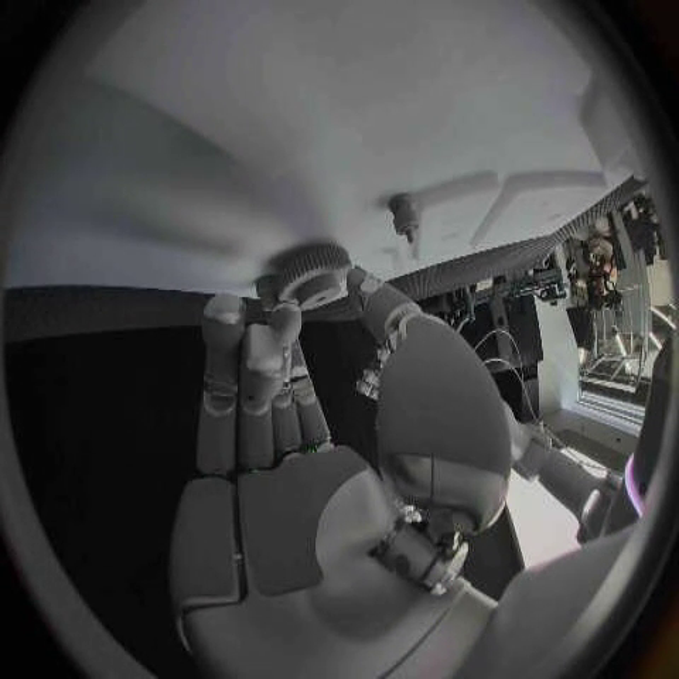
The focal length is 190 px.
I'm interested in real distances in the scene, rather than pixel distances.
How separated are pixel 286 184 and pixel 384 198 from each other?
51 mm

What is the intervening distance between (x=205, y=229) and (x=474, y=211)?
155 millimetres

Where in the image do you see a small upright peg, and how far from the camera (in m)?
(405,212), 0.086 m

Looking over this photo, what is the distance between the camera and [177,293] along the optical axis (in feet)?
0.383

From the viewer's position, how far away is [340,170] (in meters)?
0.065

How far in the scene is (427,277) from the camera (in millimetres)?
301

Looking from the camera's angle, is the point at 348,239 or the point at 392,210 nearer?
the point at 392,210

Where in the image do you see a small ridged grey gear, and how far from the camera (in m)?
(310, 268), 0.119 m

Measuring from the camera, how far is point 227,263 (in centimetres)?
10.5

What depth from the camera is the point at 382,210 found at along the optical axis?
3.82 inches

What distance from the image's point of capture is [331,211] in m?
0.090

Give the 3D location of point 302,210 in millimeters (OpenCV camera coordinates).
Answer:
(-16, -50, 83)

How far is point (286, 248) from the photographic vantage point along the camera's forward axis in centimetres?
11.3

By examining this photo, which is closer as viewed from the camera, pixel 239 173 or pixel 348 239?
pixel 239 173

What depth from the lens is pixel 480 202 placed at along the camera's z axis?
8.4 centimetres

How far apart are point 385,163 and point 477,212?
0.268 feet

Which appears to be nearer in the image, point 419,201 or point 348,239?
point 419,201

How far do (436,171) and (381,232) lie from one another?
2.19 inches

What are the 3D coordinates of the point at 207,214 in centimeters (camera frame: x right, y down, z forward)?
(-5.4, -4.2, 6.3)
